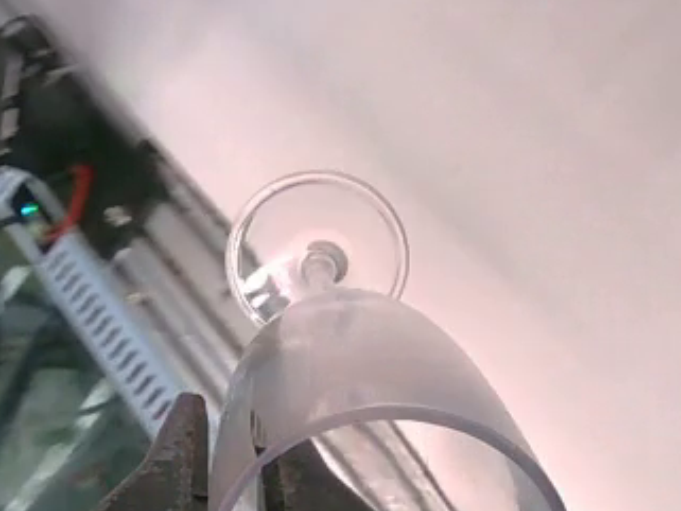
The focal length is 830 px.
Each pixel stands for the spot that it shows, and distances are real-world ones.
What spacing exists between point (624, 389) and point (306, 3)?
283mm

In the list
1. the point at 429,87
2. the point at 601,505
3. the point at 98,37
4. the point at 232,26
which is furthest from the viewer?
the point at 98,37

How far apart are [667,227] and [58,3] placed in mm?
452

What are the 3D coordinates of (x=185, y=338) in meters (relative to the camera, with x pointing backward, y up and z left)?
(-0.514, -0.052, 0.098)

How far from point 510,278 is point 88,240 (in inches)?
11.45

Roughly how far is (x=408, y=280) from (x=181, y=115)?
196mm

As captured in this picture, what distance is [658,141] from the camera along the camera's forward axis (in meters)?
0.40

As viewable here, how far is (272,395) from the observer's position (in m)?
0.14

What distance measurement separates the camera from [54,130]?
532 mm

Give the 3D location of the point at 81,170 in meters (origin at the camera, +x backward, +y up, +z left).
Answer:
(-0.559, 0.058, 0.178)

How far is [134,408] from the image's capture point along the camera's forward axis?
52.5 cm

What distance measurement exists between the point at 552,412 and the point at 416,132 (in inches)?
6.42

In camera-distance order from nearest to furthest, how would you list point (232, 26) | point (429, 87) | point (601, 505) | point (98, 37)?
1. point (601, 505)
2. point (429, 87)
3. point (232, 26)
4. point (98, 37)

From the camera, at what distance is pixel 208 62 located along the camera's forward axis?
21.06 inches

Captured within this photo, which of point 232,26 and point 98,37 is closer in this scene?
point 232,26

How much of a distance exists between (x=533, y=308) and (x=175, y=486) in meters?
0.34

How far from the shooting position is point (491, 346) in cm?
42.5

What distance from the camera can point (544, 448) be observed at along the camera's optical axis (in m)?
0.41

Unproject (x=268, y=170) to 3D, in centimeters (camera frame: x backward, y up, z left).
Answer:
(-50.2, 5.0, 4.4)

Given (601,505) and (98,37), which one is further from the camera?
(98,37)

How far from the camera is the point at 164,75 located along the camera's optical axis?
0.55 metres

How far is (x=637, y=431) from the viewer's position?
38.8 centimetres

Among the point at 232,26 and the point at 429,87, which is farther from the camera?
the point at 232,26
